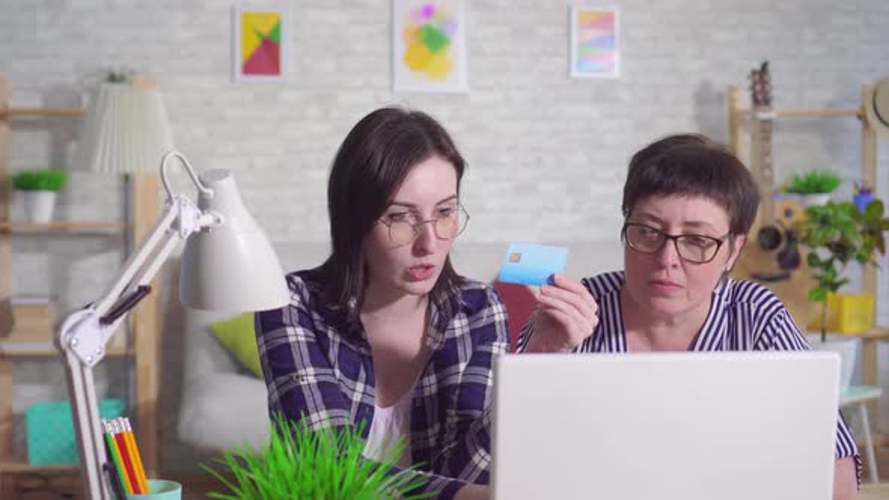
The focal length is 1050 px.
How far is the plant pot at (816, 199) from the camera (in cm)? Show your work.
Opposite edges: (801, 201), (831, 197)
Real size parallel to the image plane ~ 12.4 cm
Apparent size = sqrt((831 - 801)**2 + (201 - 197)**2) = 30 px
Depth = focal length * real size / apparent size = 1050 * 12.4 / 30 = 434.0 cm
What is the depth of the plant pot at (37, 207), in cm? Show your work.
Opposite edges: (22, 196), (57, 196)
Real size parallel to the image plane ~ 13.7 cm
Apparent size = 57 - 22 = 35 px
Depth = focal length * real size / apparent size = 1050 * 13.7 / 35 = 411.0 cm
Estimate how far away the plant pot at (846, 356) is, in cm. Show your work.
Opposite edges: (808, 334), (846, 388)
Real size parallel to the image plane ~ 25.9 cm
Apparent size = sqrt((846 - 808)**2 + (388 - 334)**2) = 66 px
Depth = focal length * real size / apparent size = 1050 * 25.9 / 66 = 412.0 cm
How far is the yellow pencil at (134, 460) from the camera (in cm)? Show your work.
Opposite edges: (124, 417), (145, 494)
Real size parallel to the image plane ~ 8.6 cm
Apparent size = sqrt((145 - 124)**2 + (494 - 417)**2) = 80 px
Depth = focal length * real size / apparent size = 1050 * 8.6 / 80 = 112.9 cm
